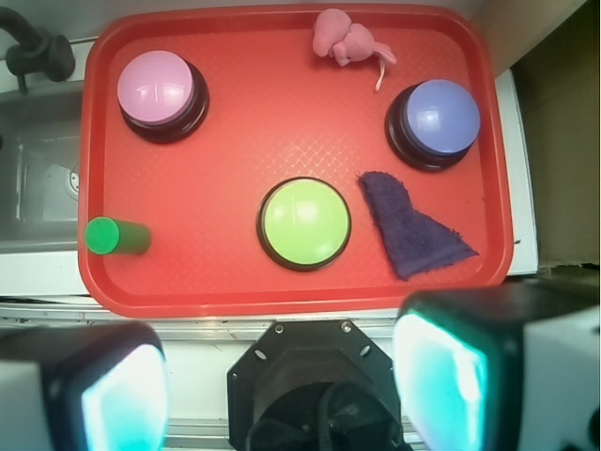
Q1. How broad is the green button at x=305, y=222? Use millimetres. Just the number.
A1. 79

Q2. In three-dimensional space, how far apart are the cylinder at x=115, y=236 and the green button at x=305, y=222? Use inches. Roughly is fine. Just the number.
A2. 6

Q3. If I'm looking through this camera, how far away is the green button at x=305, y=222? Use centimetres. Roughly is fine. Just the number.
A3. 26

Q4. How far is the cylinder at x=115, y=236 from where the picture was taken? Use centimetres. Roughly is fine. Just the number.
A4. 23

